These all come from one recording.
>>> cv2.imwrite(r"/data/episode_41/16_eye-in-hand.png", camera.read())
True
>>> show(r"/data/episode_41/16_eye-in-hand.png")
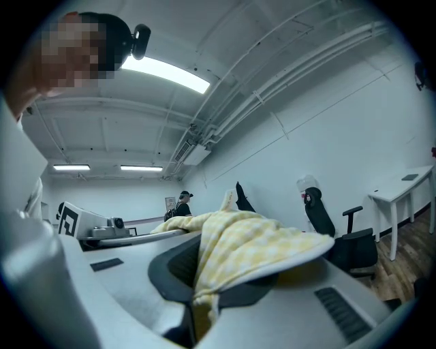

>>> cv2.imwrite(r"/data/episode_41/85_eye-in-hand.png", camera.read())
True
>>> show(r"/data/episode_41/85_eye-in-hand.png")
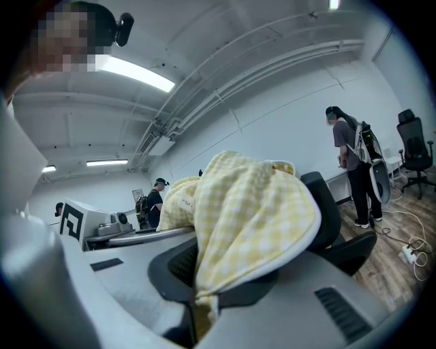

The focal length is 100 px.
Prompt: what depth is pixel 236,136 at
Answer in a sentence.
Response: The depth at pixel 236,136 is 2.01 metres.

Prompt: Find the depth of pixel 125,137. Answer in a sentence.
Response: The distance from the camera to pixel 125,137 is 2.21 metres.

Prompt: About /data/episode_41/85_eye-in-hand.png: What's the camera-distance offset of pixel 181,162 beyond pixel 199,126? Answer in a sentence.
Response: Depth-wise, pixel 181,162 exceeds pixel 199,126 by 0.48 metres.

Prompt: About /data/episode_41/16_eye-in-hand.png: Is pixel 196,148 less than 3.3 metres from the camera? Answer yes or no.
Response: Yes

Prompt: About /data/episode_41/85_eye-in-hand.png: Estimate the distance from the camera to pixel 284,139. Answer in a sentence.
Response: From the lens, pixel 284,139 is about 1.55 metres away.

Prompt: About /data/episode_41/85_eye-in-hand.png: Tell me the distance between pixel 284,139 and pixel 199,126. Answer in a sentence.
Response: The segment joining pixel 284,139 and pixel 199,126 has a length of 1.98 metres.

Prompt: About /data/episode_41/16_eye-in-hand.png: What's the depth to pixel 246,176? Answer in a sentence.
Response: The depth at pixel 246,176 is 2.09 metres.

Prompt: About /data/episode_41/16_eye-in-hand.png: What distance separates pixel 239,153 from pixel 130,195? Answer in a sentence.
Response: The segment joining pixel 239,153 and pixel 130,195 has a length of 3.80 metres.

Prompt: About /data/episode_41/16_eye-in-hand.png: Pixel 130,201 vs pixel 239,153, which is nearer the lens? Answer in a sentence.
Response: Of pixel 130,201 and pixel 239,153, the shallower in depth is pixel 239,153.

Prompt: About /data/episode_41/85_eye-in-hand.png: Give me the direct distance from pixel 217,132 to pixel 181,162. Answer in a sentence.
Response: In the real scene, pixel 217,132 and pixel 181,162 are separated by 1.41 metres, point to point.

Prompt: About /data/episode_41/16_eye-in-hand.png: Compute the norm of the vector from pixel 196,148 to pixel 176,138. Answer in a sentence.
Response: Going straight from pixel 196,148 to pixel 176,138 covers 0.80 metres.

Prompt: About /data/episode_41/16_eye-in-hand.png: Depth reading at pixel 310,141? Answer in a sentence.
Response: The z-distance from the camera to pixel 310,141 is 1.19 metres.

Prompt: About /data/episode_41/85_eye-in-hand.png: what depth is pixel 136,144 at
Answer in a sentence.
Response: The picture puts pixel 136,144 at a depth of 2.70 metres.

